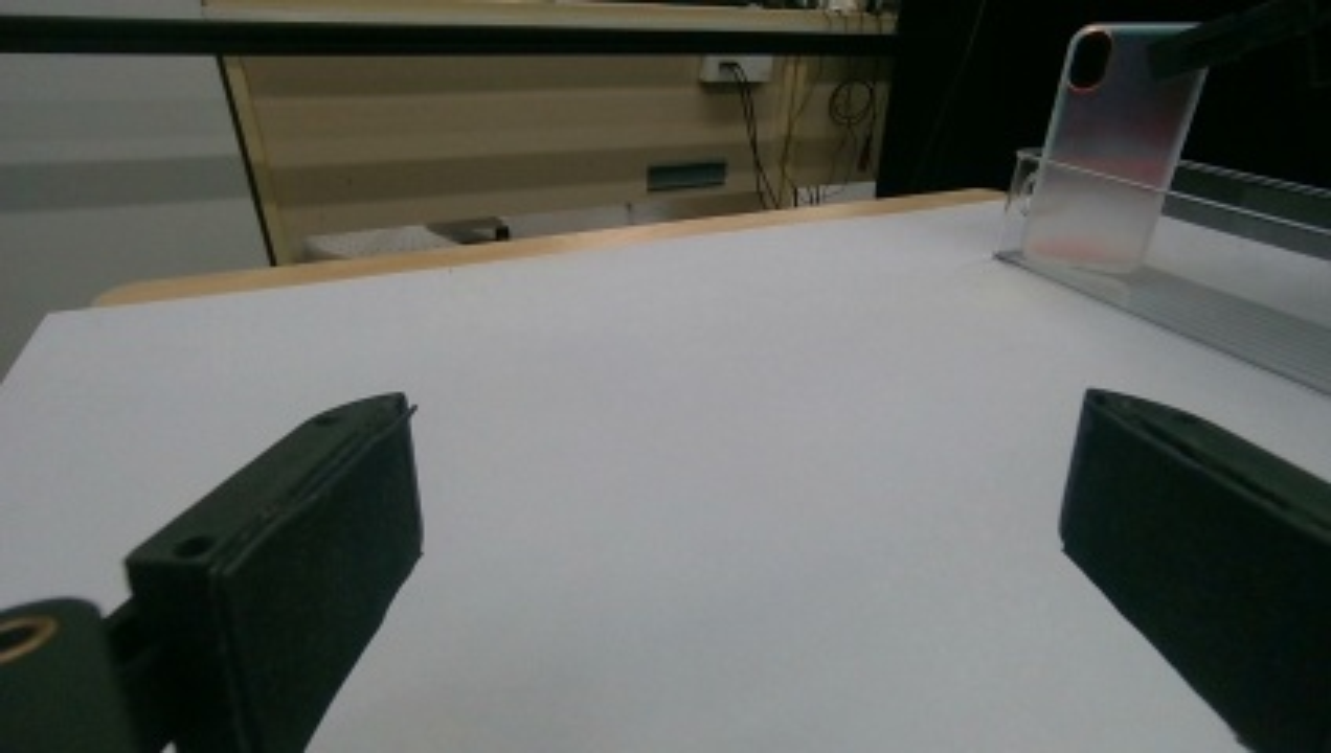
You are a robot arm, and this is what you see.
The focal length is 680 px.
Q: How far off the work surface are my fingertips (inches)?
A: 3.7 inches
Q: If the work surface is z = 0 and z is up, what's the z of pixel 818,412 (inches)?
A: 0.0 inches
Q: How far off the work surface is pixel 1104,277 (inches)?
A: 0.6 inches
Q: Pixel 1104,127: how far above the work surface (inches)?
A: 3.7 inches
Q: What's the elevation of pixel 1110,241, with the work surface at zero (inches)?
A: 1.5 inches
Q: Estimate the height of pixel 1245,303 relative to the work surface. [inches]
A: 1.1 inches
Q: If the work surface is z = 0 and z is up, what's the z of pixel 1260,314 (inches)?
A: 1.0 inches
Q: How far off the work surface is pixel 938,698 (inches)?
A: 0.0 inches
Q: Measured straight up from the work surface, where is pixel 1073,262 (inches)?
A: 0.7 inches
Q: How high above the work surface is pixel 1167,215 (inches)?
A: 2.4 inches
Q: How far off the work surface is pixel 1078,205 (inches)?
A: 2.0 inches
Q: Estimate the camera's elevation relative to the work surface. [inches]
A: 6.1 inches
